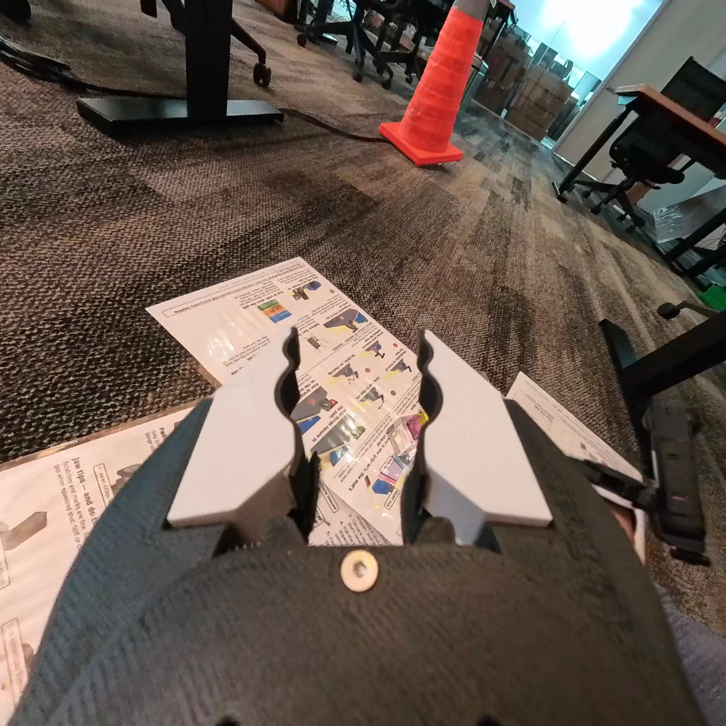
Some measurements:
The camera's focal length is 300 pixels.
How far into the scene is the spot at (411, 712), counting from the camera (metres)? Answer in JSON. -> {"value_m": 0.037}
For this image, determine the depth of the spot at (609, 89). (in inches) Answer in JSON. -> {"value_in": 171.3}
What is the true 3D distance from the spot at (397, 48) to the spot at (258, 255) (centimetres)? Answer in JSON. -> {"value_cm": 456.9}
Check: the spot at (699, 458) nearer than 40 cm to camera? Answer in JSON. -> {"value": false}
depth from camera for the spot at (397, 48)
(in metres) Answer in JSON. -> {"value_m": 3.503}
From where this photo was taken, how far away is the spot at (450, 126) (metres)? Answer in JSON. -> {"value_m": 1.273}
